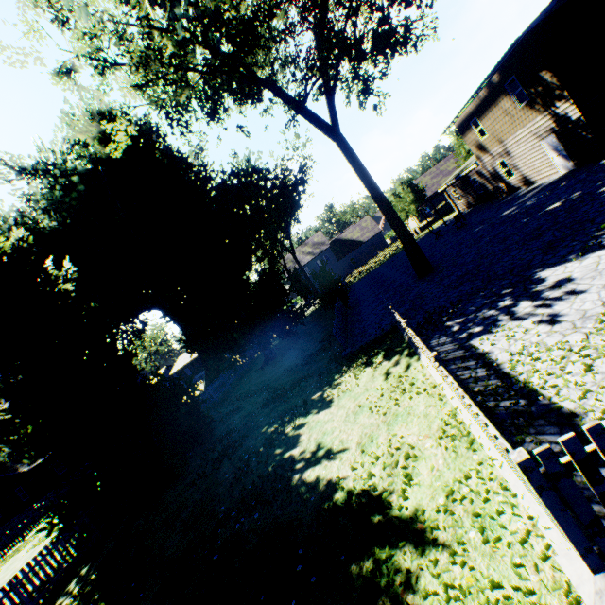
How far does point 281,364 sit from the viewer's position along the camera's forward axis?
79.8ft

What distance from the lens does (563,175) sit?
1684 cm

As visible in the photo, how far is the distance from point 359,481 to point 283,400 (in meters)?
7.43

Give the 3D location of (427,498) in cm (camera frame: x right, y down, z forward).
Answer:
(174, 273, 421)

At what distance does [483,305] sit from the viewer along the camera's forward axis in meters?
8.52

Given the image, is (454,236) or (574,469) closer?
(574,469)

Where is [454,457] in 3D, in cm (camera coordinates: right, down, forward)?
(228, 233, 455)

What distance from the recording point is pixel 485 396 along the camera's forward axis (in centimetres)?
520

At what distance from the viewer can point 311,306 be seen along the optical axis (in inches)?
1742

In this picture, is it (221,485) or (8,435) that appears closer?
(221,485)

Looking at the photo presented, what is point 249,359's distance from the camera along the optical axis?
32719 millimetres

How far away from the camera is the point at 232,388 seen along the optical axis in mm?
27453

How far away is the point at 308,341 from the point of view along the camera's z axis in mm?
25672

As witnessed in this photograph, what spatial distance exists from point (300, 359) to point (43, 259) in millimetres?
24458

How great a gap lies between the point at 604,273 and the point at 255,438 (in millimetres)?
10575

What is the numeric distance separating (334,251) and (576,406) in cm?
6165

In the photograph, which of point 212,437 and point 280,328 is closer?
point 212,437

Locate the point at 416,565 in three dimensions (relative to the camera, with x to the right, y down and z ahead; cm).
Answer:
(133, 306, 352)

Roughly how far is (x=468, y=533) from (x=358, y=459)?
2636mm

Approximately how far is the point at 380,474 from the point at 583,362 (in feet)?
11.8

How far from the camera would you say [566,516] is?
7.80 ft

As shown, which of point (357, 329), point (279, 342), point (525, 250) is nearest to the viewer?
point (525, 250)

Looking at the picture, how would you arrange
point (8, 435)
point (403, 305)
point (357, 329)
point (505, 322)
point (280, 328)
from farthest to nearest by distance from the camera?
point (8, 435) → point (280, 328) → point (357, 329) → point (403, 305) → point (505, 322)
